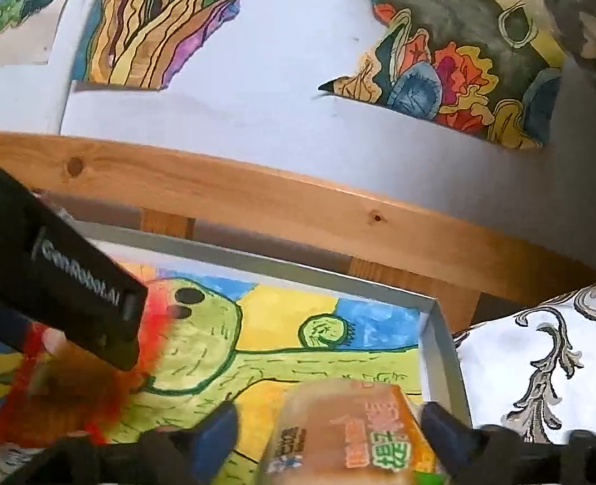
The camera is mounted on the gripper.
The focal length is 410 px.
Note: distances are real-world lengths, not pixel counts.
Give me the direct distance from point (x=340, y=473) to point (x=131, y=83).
43.8 cm

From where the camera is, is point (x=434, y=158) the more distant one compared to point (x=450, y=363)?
yes

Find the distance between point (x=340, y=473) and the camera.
8.3 cm

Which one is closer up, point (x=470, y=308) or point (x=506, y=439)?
point (x=506, y=439)

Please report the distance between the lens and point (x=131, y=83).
40.3 cm

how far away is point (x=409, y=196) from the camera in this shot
39.0 cm

